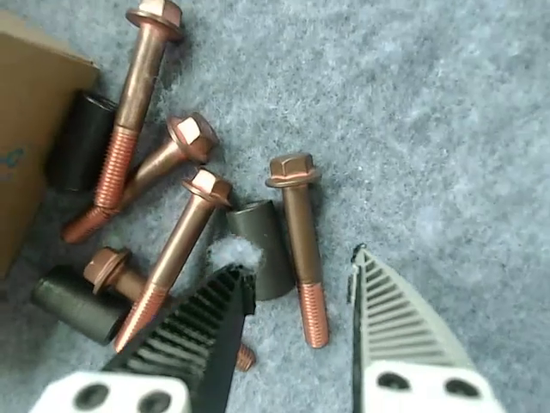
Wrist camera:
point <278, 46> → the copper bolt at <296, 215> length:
6.1 centimeters
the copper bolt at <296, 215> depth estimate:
13.8 centimeters
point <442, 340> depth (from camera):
8.6 centimeters
